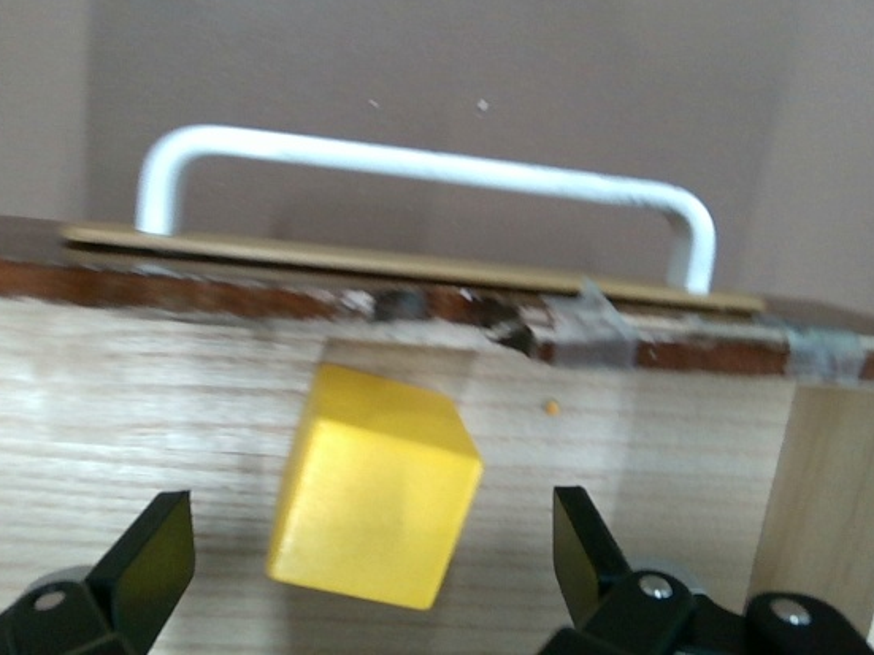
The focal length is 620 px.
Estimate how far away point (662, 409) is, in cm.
22.9
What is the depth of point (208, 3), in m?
0.281
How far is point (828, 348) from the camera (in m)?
0.153
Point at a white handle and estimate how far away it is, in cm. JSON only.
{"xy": [692, 257], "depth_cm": 18.6}
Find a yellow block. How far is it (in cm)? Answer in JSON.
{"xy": [386, 465], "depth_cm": 16.7}
